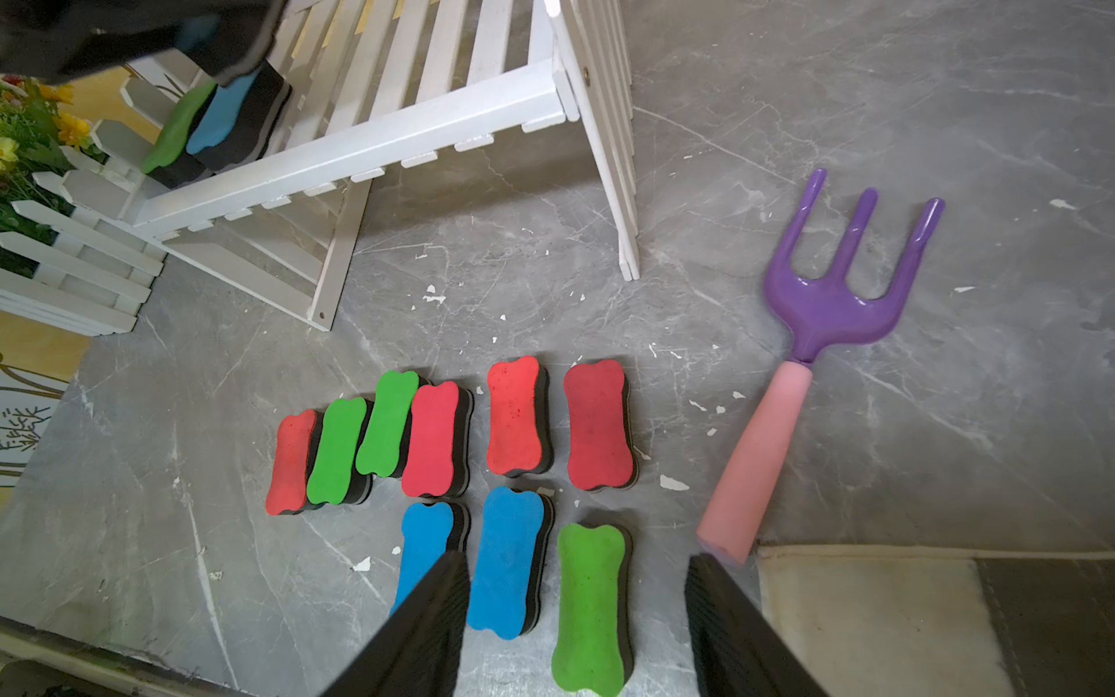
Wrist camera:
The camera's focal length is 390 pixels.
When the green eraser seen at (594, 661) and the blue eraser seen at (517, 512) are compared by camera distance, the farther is the blue eraser.
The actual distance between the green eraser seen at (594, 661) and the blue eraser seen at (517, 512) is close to 7.8 centimeters.
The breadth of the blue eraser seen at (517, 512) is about 3.8 centimeters.
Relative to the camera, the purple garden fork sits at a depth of 22.2 centimeters.
